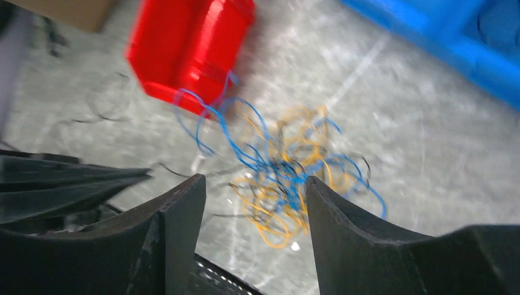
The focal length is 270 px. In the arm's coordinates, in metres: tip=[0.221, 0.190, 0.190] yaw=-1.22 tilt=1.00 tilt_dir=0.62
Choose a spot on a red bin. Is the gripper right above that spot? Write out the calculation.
Red bin: pixel (188, 34)
Spot straight below the gripper: (321, 171)
Error right in the picture ≈ -0.196 m
Error up in the picture ≈ 0.208 m
Picture right, in the arm's axes = (cos(yaw), sin(yaw)) = (cos(-1.22), sin(-1.22)) = (0.344, -0.939)
Picture up, in the arm's axes = (-sin(yaw), cos(yaw)) = (0.939, 0.344)
Move = error right × picture right + error up × picture up = -0.196 × (0.344, -0.939) + 0.208 × (0.939, 0.344) = (0.128, 0.256) m
Target = tip + move = (0.221, 0.190) + (0.128, 0.256) = (0.349, 0.446) m
Distance to move = √(0.128² + 0.256²) = 0.286 m
Lined up (within 0.02 m)? 0.286 ≥ 0.02, so no
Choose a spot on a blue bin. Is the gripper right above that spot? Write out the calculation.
Blue bin: pixel (455, 39)
Spot straight below the gripper: (321, 171)
Error right in the picture ≈ 0.130 m
Error up in the picture ≈ 0.116 m
Picture right, in the arm's axes = (cos(yaw), sin(yaw)) = (cos(-1.22), sin(-1.22)) = (0.344, -0.939)
Picture up, in the arm's axes = (-sin(yaw), cos(yaw)) = (0.939, 0.344)
Move = error right × picture right + error up × picture up = 0.130 × (0.344, -0.939) + 0.116 × (0.939, 0.344) = (0.154, -0.082) m
Target = tip + move = (0.221, 0.190) + (0.154, -0.082) = (0.375, 0.108) m
Distance to move = √(0.154² + (-0.082)²) = 0.174 m
Lined up (within 0.02 m)? 0.174 ≥ 0.02, so no
